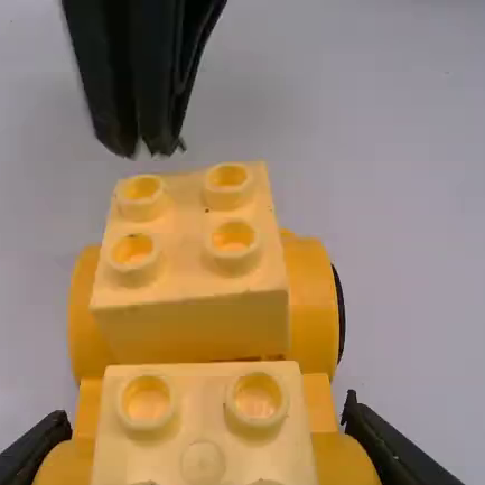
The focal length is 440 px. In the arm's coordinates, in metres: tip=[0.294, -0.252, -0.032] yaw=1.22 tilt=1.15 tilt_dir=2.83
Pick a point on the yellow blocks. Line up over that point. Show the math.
Yellow blocks: at (190, 325)
Going straight down, the gripper lands at: (207, 431)
Error right in the picture ≈ 0.000 m
Error up in the picture ≈ 0.005 m
Picture right, in the arm's axes = (cos(yaw), sin(yaw)) = (cos(1.22), sin(1.22)) = (0.344, 0.939)
Picture up, in the arm's axes = (-sin(yaw), cos(yaw)) = (-0.939, 0.344)
Move = error right · picture right + error up · picture up = 0.000 · (0.344, 0.939) + 0.005 · (-0.939, 0.344) = (-0.005, 0.002) m
Target = tip + move = (0.294, -0.252) + (-0.005, 0.002) = (0.289, -0.250) m
Length of the move = √((-0.005)² + 0.002²) = 0.005 m
Lined up before moving (within 0.02 m)? 0.005 < 0.02, so yes
